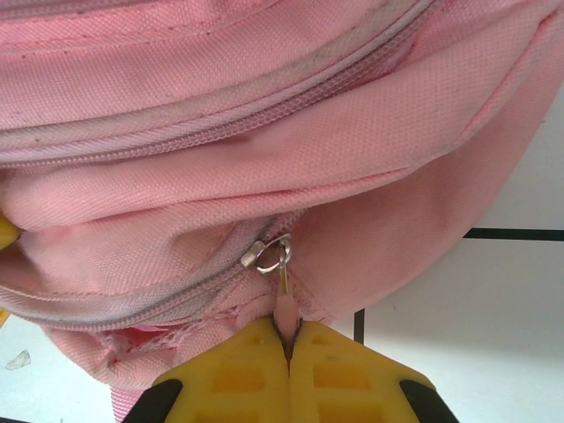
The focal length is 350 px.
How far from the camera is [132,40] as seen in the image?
8.1cm

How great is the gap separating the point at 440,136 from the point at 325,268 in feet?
0.182

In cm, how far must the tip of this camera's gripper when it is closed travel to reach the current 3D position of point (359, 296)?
3.7

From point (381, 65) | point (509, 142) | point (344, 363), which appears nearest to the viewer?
point (344, 363)

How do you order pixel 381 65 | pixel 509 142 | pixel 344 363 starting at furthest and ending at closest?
pixel 509 142
pixel 381 65
pixel 344 363

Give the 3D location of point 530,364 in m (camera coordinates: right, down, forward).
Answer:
(0.088, 0.052, 0.121)

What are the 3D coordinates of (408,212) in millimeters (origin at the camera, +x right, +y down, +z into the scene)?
(44, -1, 121)

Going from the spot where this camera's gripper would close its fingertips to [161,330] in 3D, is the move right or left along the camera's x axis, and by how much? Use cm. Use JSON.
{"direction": "left", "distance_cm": 3.9}

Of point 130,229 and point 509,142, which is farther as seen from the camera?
point 509,142

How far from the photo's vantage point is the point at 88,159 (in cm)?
8.4

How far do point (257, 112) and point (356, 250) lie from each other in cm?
6.0

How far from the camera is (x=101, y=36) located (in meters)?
0.081

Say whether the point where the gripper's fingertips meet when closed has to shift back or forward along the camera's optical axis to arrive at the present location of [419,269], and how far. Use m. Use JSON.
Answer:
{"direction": "forward", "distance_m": 0.029}

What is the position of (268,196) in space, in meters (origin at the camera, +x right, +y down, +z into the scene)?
(-0.003, -0.005, 0.084)

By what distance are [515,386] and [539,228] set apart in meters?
0.057

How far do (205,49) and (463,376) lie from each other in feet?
0.447

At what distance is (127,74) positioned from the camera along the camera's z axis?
79 mm

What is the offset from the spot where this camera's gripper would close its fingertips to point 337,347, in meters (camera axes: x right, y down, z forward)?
(0.010, -0.006, -0.018)

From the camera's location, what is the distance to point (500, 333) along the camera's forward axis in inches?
4.90

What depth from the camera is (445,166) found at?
0.120 m

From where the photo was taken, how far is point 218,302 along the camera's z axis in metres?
0.102

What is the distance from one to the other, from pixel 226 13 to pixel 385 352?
0.408ft

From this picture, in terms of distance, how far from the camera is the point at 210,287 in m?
0.097

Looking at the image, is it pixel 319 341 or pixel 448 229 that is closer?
pixel 319 341

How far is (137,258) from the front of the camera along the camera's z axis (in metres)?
0.086

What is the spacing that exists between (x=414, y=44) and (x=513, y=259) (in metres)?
0.085
